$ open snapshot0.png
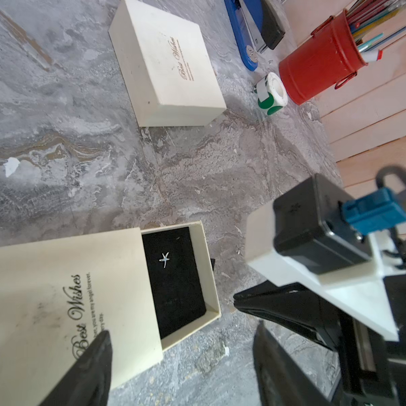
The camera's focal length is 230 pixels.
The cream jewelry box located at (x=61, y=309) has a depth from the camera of 11.2 centimeters.
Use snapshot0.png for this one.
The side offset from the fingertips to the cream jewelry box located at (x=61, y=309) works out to 6.0 centimeters left.
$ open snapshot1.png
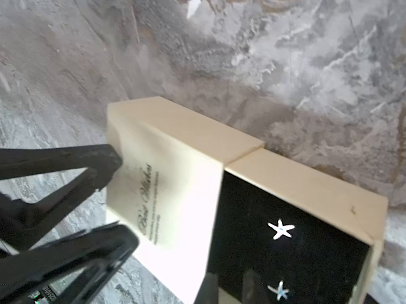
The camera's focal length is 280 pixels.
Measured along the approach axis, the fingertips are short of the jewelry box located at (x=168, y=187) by 4.4 centimeters.
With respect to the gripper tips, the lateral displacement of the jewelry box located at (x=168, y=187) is 3.1 centimeters left.
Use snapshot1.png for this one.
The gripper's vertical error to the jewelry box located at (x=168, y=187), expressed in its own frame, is 0.7 centimeters up.
